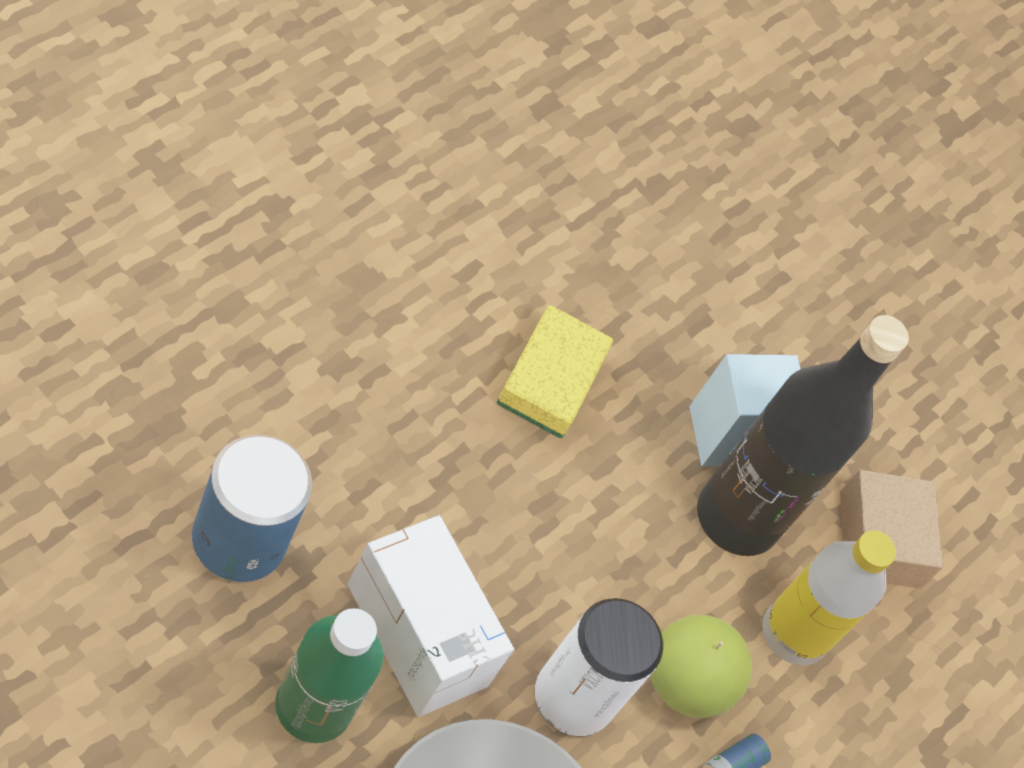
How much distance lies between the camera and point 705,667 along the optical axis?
163.0 cm

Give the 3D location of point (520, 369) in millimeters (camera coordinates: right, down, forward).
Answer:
(7, -12, 1767)

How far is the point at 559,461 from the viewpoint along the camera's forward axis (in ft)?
5.80

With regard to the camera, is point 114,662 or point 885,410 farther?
point 885,410

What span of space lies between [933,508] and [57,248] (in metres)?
0.76

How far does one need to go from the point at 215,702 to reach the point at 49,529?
0.18 m

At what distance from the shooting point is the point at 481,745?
5.276ft

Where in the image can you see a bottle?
(797, 444)

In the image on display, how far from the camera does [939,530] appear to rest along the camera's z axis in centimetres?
183.9

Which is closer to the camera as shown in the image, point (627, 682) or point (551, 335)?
point (627, 682)

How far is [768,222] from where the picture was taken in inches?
76.99

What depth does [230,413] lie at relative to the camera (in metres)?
1.71

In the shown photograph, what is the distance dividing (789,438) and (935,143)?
55.1 cm

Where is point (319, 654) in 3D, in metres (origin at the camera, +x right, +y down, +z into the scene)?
(-0.135, 0.189, 1.497)

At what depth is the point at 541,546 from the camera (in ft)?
5.66

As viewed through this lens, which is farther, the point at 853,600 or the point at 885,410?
the point at 885,410

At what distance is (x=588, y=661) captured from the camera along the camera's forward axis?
1.55 metres

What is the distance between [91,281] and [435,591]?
0.40 meters
